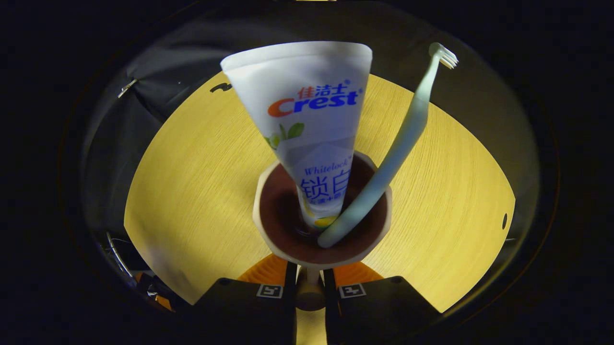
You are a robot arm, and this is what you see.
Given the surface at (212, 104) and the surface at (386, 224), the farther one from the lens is the surface at (212, 104).
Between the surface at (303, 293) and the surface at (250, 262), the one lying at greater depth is the surface at (250, 262).
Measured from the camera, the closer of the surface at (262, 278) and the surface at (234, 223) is the surface at (262, 278).
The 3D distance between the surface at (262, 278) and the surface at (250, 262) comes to 13.9 cm.
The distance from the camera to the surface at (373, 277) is 7.3 cm.
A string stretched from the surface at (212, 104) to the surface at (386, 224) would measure 39.6 cm.
